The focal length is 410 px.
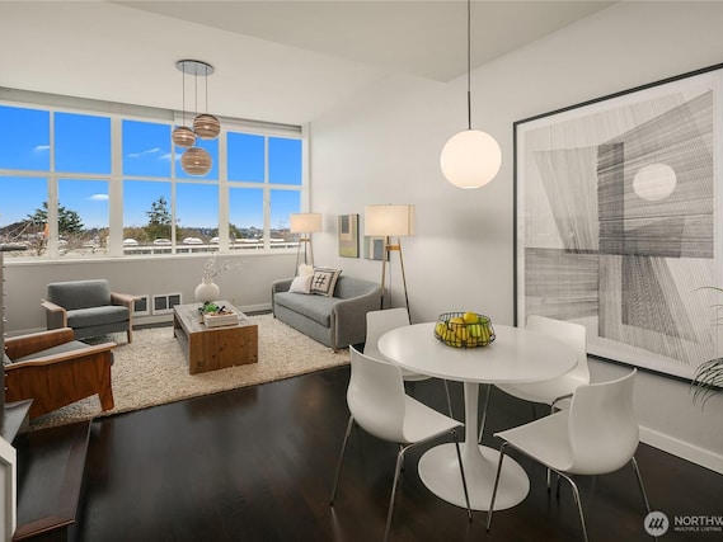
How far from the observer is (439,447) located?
249 cm

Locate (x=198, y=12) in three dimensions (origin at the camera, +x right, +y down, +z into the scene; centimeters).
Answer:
(-108, -171, 268)

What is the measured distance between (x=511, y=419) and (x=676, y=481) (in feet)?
3.09

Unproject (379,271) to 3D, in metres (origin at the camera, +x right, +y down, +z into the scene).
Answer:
(0.23, 0.00, 5.33)

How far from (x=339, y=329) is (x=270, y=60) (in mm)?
3009

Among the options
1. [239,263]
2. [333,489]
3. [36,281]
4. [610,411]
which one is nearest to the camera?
[610,411]

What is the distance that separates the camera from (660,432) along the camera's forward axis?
8.53 feet

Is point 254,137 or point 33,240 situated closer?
point 33,240

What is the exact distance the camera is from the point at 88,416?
9.43ft

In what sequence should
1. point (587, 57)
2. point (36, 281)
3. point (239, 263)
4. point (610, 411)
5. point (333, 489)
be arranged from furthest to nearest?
point (239, 263) > point (36, 281) > point (587, 57) > point (333, 489) > point (610, 411)

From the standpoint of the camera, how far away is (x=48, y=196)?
5526 mm

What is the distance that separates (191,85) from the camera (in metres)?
5.11

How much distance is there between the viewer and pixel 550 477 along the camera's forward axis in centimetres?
222

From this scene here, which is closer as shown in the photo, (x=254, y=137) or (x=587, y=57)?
(x=587, y=57)

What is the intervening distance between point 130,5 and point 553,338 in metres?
3.36

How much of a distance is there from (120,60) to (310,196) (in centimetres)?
348

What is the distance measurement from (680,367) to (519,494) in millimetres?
1298

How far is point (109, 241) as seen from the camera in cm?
590

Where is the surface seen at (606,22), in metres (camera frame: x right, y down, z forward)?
(1.65, -1.68, 2.79)

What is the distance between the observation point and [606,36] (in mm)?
2789

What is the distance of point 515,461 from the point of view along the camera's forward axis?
7.73ft

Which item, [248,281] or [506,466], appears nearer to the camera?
[506,466]

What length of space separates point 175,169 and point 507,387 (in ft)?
19.3
